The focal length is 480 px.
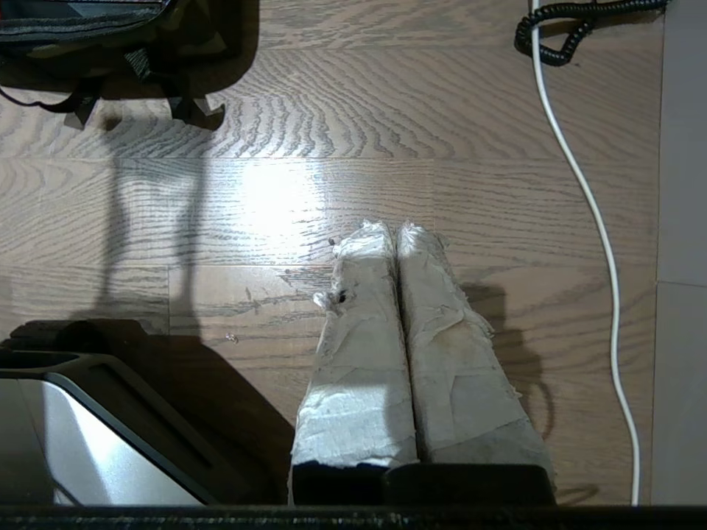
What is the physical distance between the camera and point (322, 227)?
1.913ft

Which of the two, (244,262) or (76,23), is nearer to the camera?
(76,23)

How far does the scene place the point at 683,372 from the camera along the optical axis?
0.530 m

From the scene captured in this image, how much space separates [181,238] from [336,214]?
19.3 cm

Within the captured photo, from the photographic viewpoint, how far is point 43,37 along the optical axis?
1.365 feet

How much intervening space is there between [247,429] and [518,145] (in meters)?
0.482

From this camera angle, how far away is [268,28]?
1.882ft

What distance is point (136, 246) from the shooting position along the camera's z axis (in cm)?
58.6

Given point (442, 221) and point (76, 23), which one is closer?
point (76, 23)

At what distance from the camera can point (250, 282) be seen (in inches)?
23.11

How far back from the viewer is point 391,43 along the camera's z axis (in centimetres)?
57.2

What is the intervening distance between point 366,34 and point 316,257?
27.5 centimetres

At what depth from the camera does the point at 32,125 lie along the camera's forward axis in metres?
0.580

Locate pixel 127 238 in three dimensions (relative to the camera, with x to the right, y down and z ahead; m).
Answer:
(-0.279, -0.033, 0.585)

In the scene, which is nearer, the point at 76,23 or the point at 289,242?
the point at 76,23

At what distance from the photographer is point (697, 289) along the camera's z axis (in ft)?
1.667

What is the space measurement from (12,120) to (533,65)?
2.092 feet

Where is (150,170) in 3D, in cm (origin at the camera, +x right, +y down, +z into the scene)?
(-24.9, -11.6, 58.2)

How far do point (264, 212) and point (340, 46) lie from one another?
0.725 feet

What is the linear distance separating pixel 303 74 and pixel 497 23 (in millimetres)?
240

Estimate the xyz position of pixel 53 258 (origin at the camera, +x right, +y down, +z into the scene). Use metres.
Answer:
(-0.373, -0.009, 0.587)
